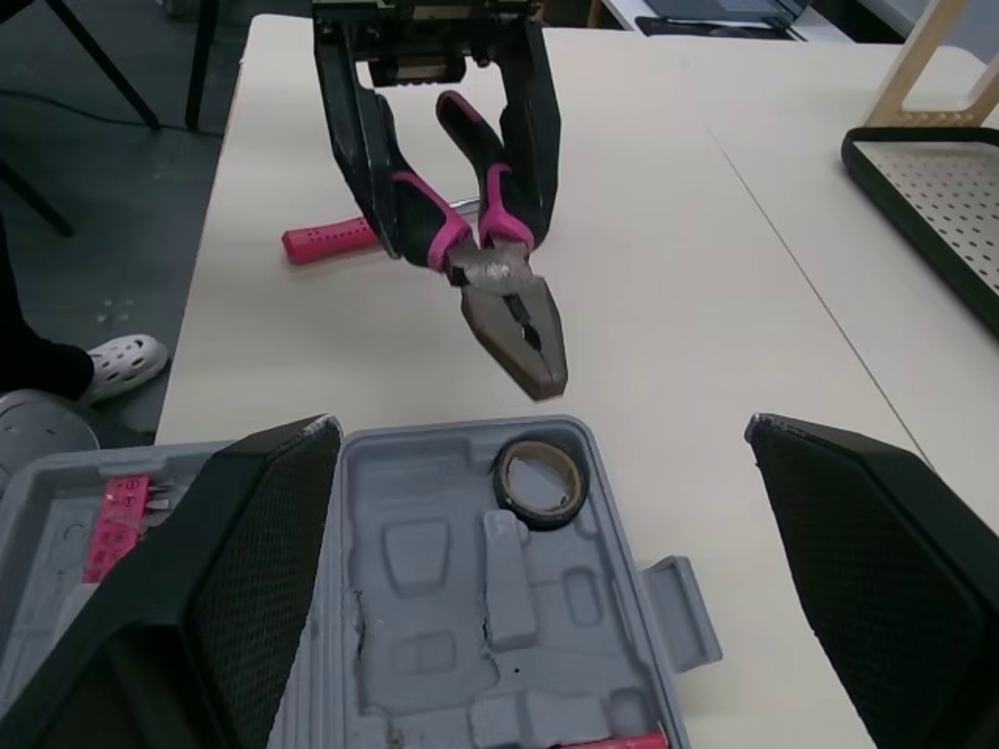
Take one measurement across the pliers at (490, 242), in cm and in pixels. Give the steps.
Actual span ≈ 4.6 cm
Endpoints: (404, 257), (540, 235)
Span in the image = √((540 - 404)² + (257 - 235)²) = 138 px
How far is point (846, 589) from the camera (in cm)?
7.6
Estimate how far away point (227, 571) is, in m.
0.062
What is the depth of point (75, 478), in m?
0.254
